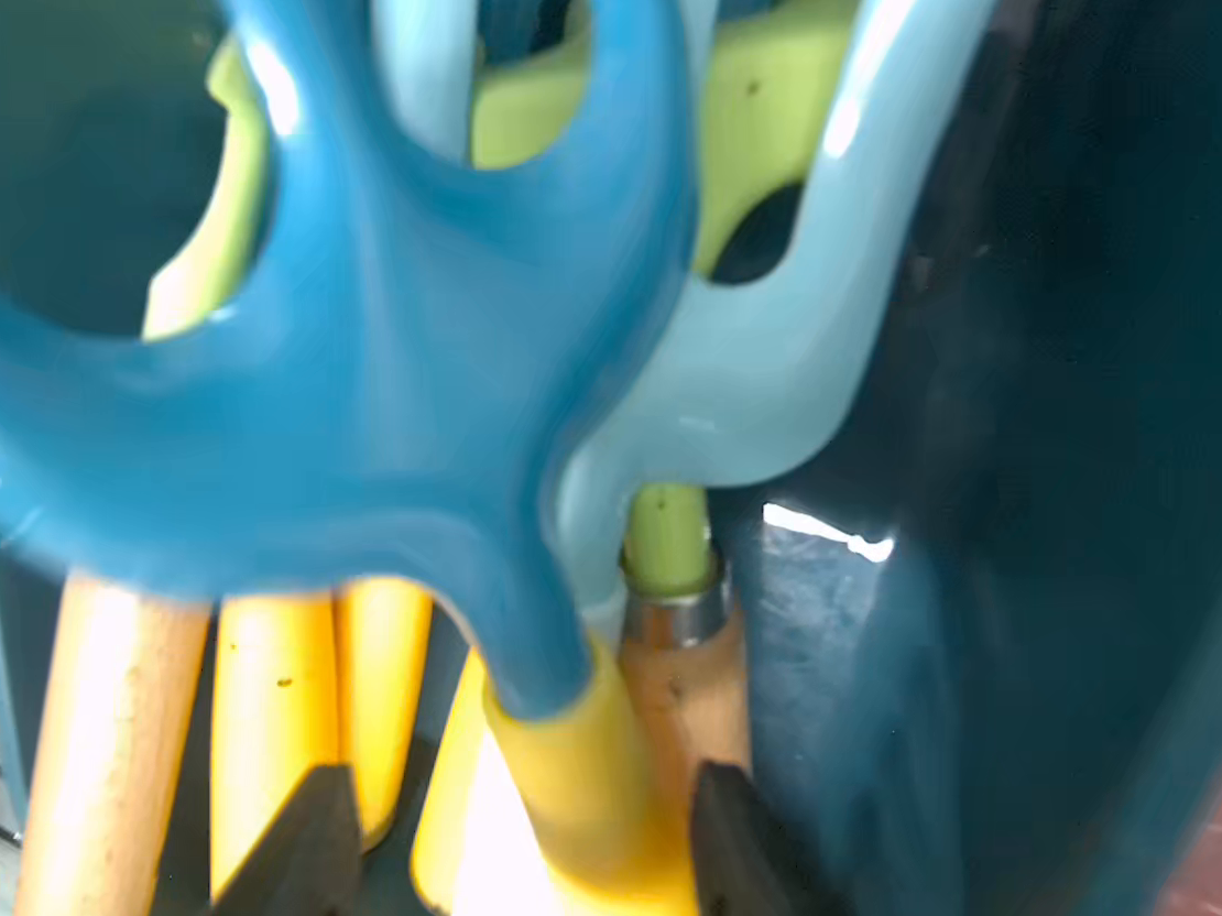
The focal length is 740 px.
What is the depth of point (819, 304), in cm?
8.9
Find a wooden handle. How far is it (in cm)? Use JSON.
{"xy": [131, 640], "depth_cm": 11.9}
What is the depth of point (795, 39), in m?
0.080
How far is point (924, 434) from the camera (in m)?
0.123
